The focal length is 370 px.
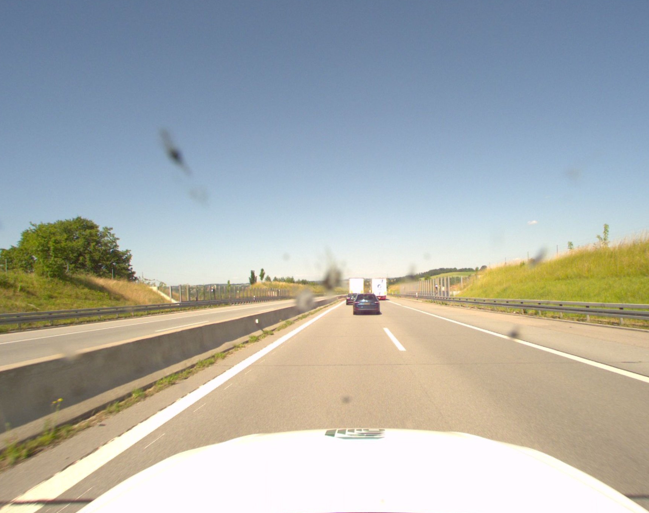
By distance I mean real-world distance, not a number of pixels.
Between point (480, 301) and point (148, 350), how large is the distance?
26035mm

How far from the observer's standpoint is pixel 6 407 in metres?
3.90

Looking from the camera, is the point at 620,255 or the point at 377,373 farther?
the point at 620,255

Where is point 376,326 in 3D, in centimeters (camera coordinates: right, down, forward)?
(235, 307, 1589)

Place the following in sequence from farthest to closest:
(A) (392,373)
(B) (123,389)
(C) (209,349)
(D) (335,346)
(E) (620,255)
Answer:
(E) (620,255) > (D) (335,346) > (C) (209,349) > (A) (392,373) > (B) (123,389)

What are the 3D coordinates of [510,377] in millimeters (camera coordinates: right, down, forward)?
(3224, 2064, 5978)

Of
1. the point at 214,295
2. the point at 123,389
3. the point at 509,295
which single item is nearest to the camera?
the point at 123,389

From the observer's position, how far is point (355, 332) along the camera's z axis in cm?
1355

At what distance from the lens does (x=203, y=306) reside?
43.4 metres

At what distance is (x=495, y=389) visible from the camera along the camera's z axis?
5254 millimetres

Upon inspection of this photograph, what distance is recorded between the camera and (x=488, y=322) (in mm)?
16699

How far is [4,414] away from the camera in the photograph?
3838 millimetres

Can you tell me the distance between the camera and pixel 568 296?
20.2 meters

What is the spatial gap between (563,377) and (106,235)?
199 feet

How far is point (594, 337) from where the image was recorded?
10.7m

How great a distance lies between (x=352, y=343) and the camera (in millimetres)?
10475

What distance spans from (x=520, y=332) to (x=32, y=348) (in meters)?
16.5

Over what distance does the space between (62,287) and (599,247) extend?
38351mm

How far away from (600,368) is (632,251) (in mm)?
17627

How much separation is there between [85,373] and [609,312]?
17199 millimetres

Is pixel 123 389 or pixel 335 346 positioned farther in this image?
pixel 335 346

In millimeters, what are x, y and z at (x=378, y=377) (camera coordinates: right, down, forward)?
(977, 2119, 6279)
